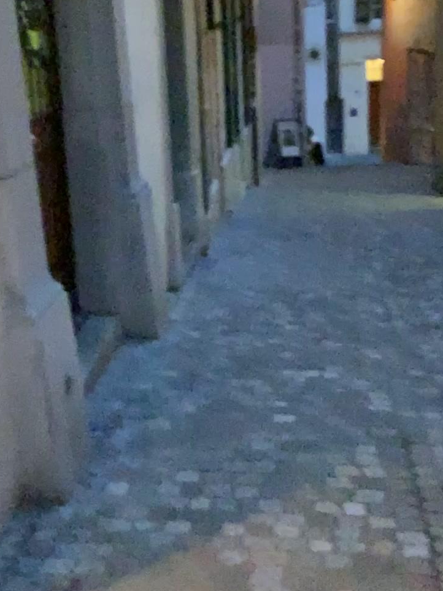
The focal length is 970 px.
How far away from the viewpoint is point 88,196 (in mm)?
4907

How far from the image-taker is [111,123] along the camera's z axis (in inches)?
189

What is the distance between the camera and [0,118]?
118 inches

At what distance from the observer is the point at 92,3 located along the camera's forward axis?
465 centimetres

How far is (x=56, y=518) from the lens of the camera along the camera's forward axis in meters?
3.09

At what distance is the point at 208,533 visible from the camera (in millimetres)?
3007

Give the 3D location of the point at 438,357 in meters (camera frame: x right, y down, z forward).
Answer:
(1.06, 0.30, 4.82)

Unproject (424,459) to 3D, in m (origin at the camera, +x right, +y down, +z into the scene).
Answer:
(0.74, 0.59, 3.59)

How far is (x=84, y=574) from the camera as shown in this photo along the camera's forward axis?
2747 millimetres

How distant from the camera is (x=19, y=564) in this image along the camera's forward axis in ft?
9.16

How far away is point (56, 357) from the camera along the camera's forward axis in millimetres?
3297
